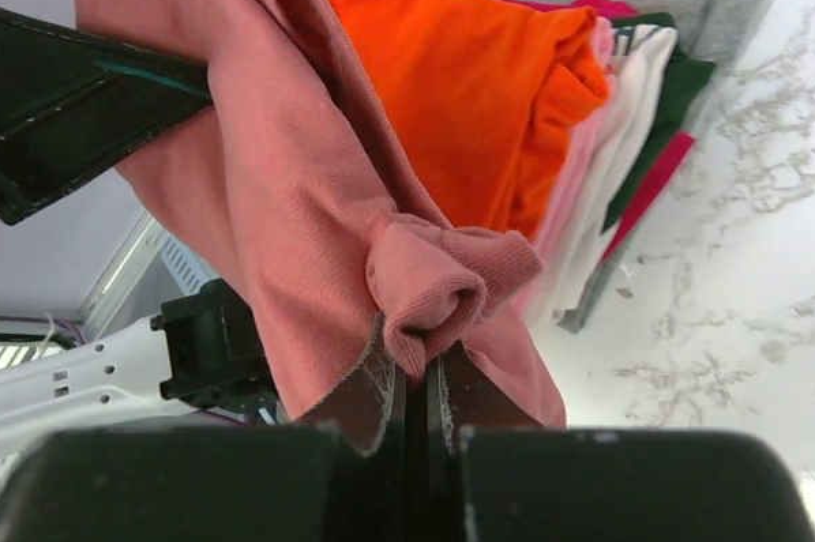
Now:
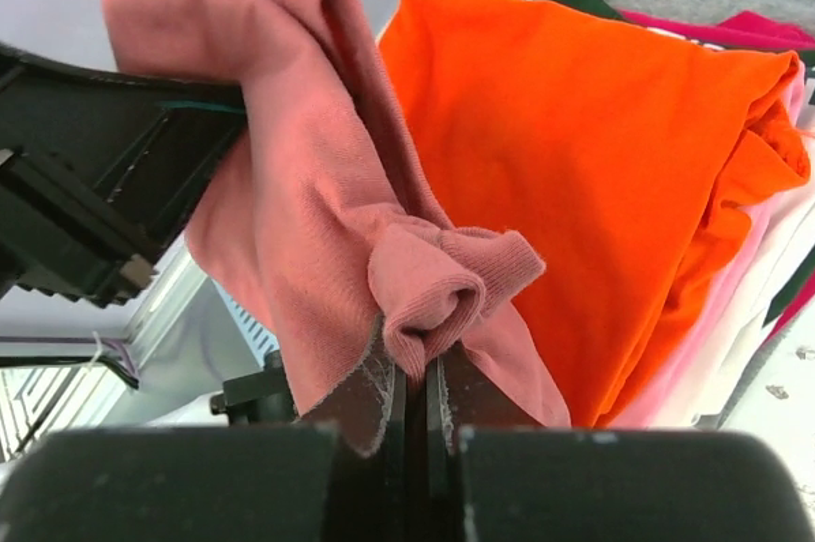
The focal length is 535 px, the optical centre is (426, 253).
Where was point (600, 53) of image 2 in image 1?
[458, 17]
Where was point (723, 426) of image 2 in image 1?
[585, 326]
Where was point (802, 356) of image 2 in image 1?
[641, 261]
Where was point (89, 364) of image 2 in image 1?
[42, 343]
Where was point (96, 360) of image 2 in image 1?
[48, 339]
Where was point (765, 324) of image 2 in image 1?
[604, 231]
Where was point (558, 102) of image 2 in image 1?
[428, 56]
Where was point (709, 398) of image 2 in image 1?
[565, 295]
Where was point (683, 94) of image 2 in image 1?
[515, 42]
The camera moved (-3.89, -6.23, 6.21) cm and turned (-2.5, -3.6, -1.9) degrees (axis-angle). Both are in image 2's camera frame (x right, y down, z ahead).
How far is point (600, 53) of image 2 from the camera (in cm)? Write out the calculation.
Same point in image 1: (458, 17)
Lens distortion: small
Corrected for the turn = (458, 17) rotated by (2.5, 3.6, 1.9) degrees = (501, -11)
Parallax in x = 501 − 600 = -99 px
Pixels from centre = 501 − 426 = 75 px
Depth = (focal length × move right − pixels from centre × move ahead) / parallax = (535 × (-3.89) − 75 × 6.21) / (-99) = (-2081.15 − 465.75) / (-99) = -2546.9 / (-99) = 25.7 cm
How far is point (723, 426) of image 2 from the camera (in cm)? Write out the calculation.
Same point in image 1: (585, 326)
Lens distortion: small
Corrected for the turn = (585, 326) rotated by (2.5, 3.6, 1.9) degrees = (619, 309)
Parallax in y = 309 − 426 = -117 px
Pixels from centre = 309 − 253 = 56 px
Depth = (focal length × move down − pixels from centre × move ahead) / parallax = (535 × (-6.23) − 56 × 6.21) / (-117) = (-3333.05 − 347.76) / (-117) = -3680.81 / (-117) = 31.5 cm
